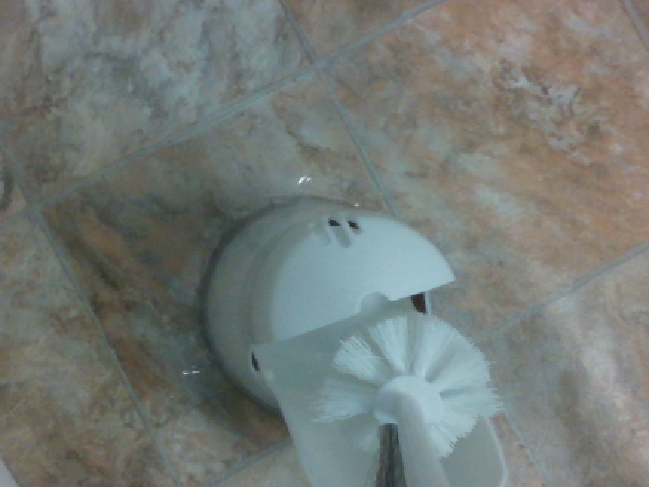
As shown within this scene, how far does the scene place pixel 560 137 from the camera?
1.896 ft

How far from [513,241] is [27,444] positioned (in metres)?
0.319

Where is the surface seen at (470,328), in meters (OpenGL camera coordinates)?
(0.089, -0.053, -0.563)

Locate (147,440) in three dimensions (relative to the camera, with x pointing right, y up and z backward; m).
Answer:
(-0.105, -0.117, -0.534)

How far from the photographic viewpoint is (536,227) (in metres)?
0.571

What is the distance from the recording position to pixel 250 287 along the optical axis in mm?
428

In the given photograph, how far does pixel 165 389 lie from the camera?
537 mm

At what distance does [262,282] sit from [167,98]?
0.197 meters

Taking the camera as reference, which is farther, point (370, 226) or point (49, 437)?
point (49, 437)

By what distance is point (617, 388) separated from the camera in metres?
0.569

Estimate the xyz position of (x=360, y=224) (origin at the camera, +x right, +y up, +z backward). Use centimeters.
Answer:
(1.6, 0.8, -39.6)

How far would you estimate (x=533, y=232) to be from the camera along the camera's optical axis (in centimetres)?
57.0

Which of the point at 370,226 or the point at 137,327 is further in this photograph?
the point at 137,327

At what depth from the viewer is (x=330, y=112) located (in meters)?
0.562

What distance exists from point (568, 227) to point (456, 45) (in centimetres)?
13.4

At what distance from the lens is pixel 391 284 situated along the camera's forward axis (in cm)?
37.6

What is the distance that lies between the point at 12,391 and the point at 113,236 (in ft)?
0.357

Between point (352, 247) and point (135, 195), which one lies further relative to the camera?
point (135, 195)

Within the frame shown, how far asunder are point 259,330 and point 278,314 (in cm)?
1.6

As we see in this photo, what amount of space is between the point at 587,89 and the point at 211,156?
24.0cm

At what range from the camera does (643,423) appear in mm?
570
